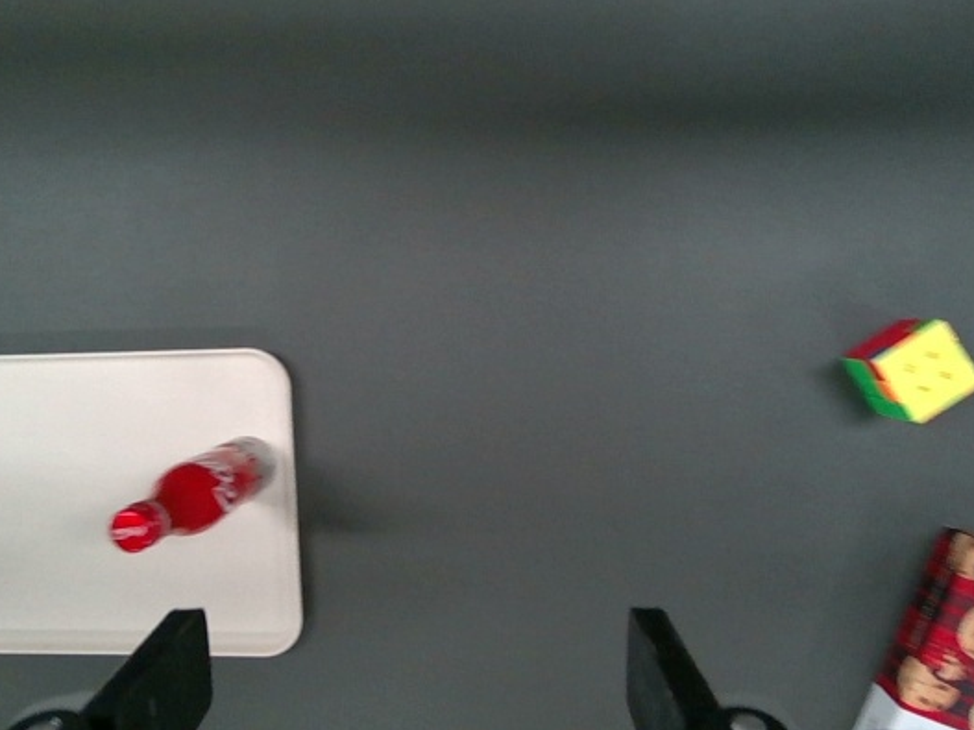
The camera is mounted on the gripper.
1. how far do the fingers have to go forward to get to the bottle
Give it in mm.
~343mm
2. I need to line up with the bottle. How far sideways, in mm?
left: 160mm
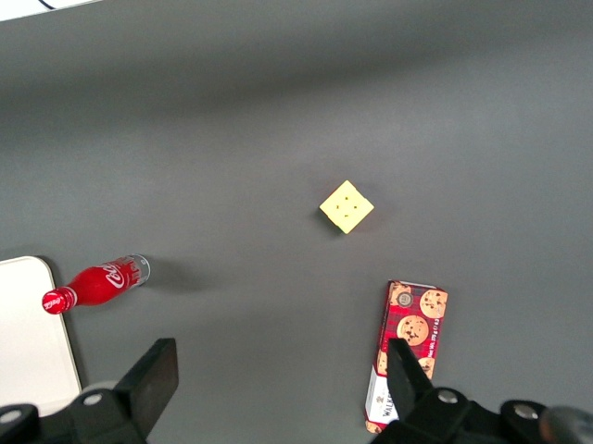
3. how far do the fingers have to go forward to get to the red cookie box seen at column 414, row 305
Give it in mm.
~372mm
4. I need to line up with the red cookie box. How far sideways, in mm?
right: 180mm
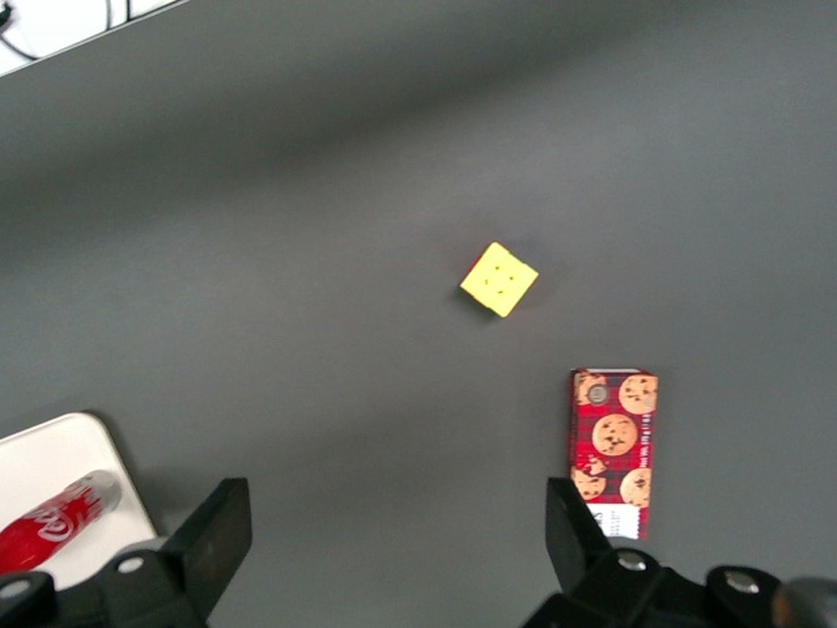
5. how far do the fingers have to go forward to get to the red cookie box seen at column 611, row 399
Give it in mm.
~381mm
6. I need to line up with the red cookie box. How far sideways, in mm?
right: 209mm
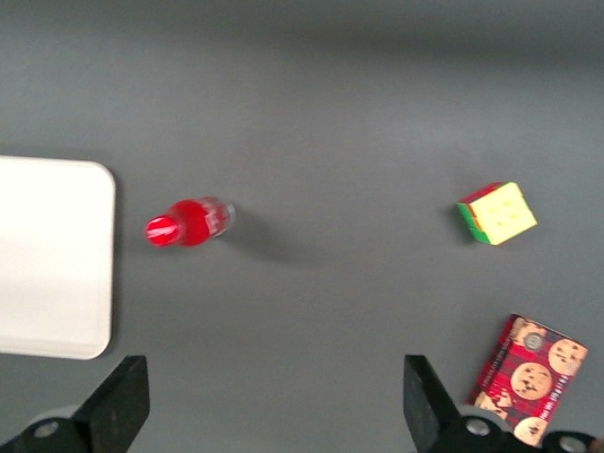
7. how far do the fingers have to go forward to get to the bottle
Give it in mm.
~290mm
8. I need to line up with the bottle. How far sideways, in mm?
left: 100mm
